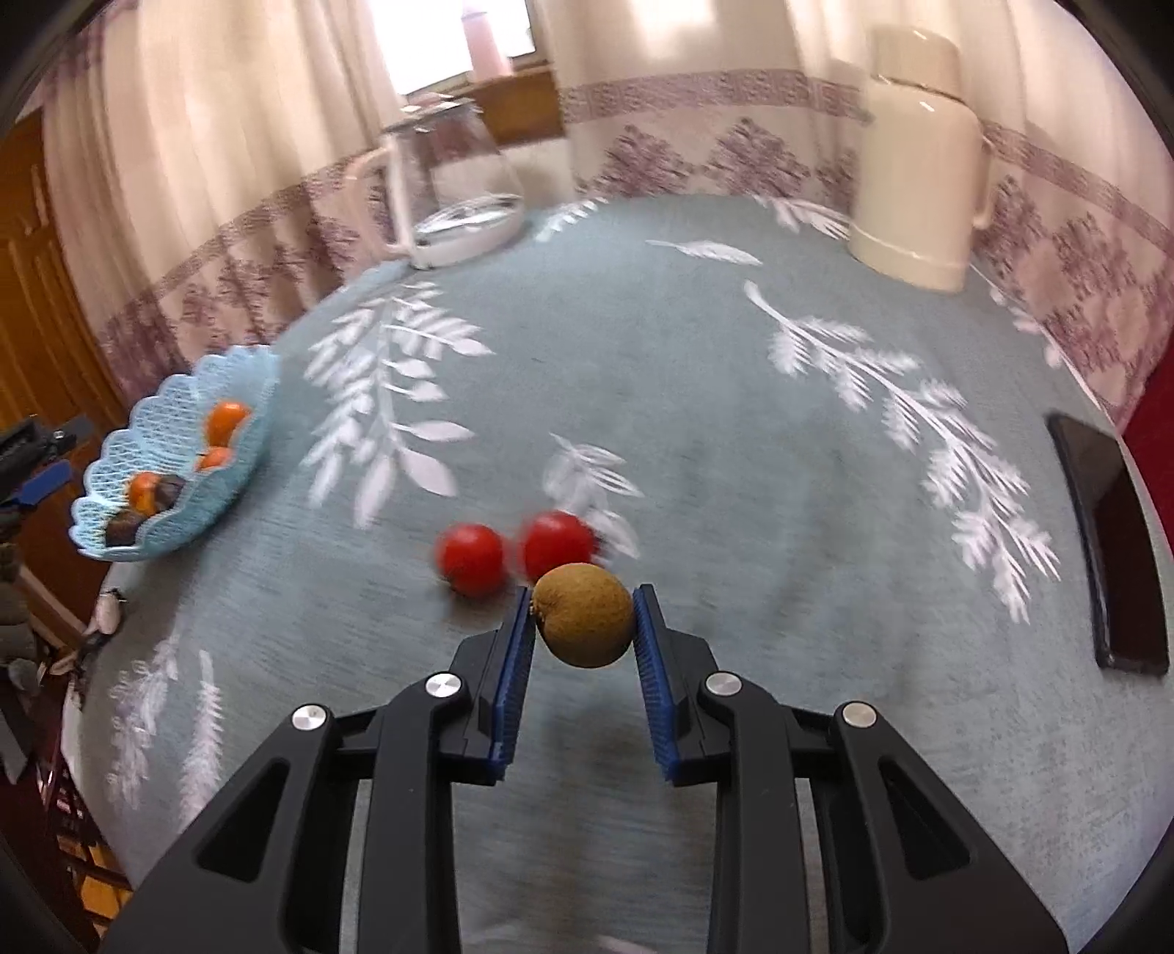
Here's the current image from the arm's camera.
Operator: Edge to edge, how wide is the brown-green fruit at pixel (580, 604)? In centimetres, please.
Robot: approx. 2.4 cm
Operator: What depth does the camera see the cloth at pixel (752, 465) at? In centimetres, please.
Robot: approx. 18.8 cm
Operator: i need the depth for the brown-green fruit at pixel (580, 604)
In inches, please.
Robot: approx. 4.1 in
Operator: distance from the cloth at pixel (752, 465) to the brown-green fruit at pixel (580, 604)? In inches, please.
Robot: approx. 4.6 in
